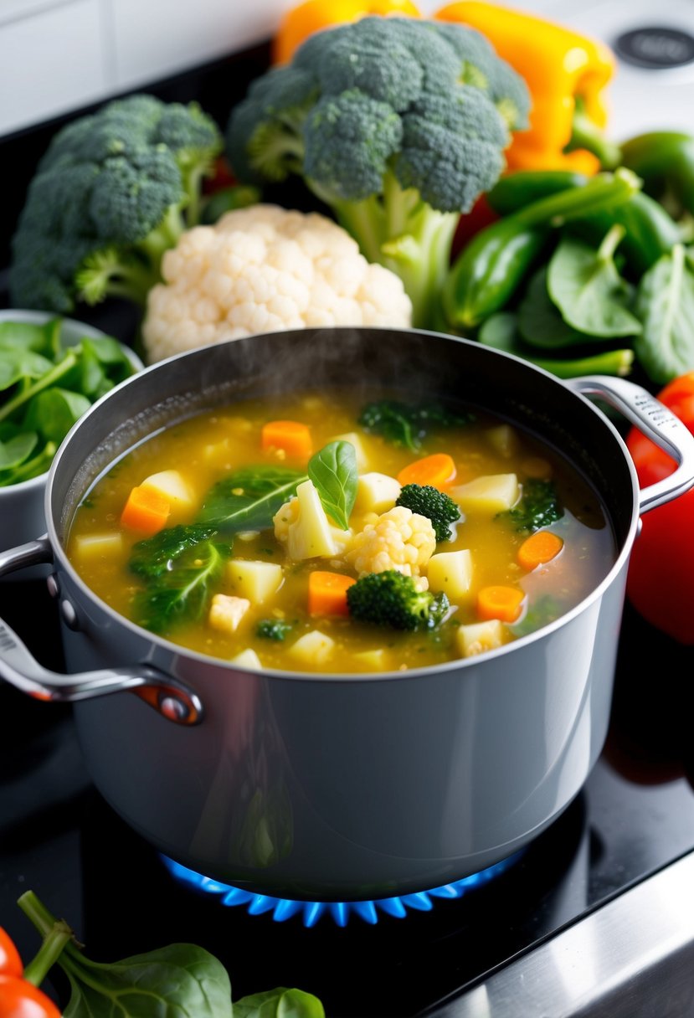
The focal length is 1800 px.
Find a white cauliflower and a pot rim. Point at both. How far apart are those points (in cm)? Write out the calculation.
White cauliflower: at (267, 282), depth ≈ 99.6 cm
Pot rim: at (345, 676), depth ≈ 67.3 cm
Offset across the image ≈ 19.3 cm
Depth offset = 99.6 - 67.3 = 32.3 cm
Straight-line distance = sqrt(offset across the image^2 + depth offset^2) = sqrt(19.3^2 + 32.3^2) = 37.6 cm
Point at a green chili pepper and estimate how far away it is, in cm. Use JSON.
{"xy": [520, 245], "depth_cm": 106.5}
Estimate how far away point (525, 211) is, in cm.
107.6
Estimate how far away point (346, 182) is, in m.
0.994
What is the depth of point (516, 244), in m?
1.063
